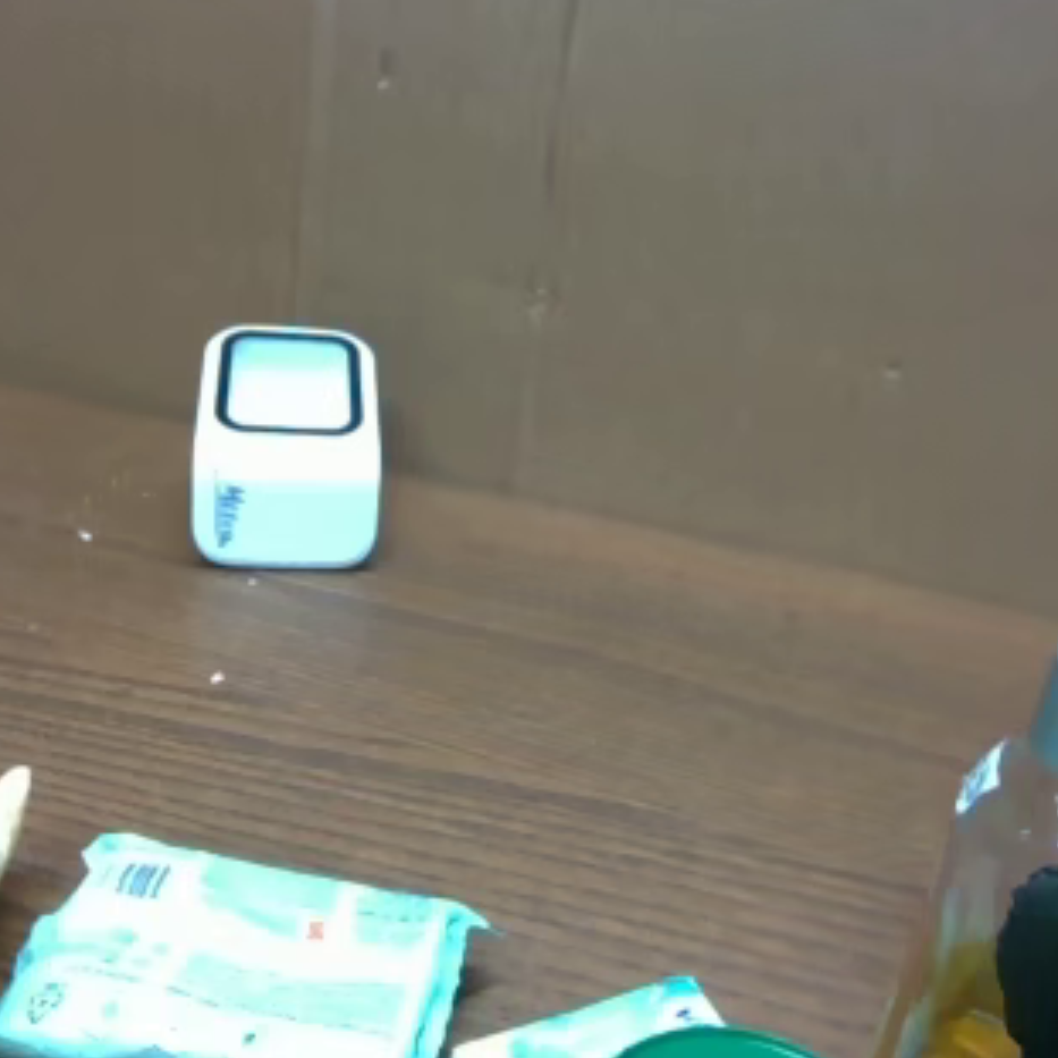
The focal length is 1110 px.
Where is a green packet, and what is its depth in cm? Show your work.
Pixel: (233, 984)
Opposite edges: (28, 946), (444, 1033)
Apparent span = √((444 − 28)² + (1033 − 946)²) = 425 px
Actual span ≈ 11.4 cm
Depth = focal length × actual span ÷ apparent span = 1110 × 11.4 ÷ 425 = 29.8 cm
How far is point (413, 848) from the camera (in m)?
0.377
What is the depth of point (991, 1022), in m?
0.226
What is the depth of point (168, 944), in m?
0.296
